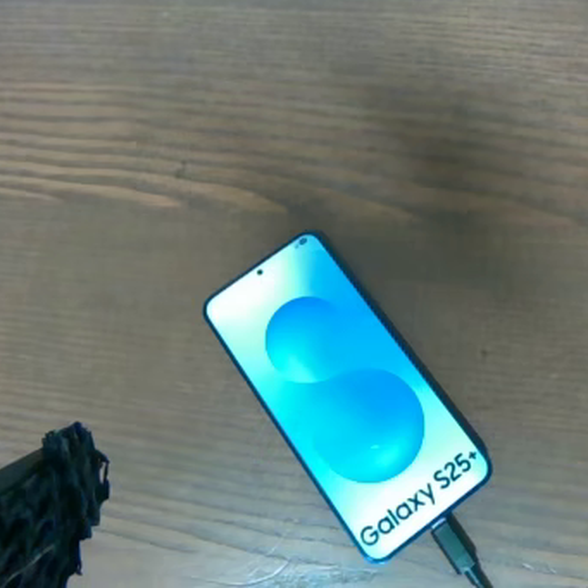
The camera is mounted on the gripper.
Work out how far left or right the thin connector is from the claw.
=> Roughly 43 mm to the right.
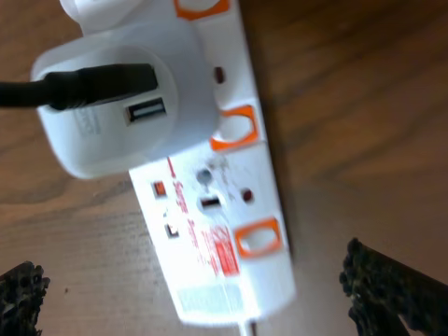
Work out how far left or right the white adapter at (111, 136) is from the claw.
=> Roughly 24 mm to the left.
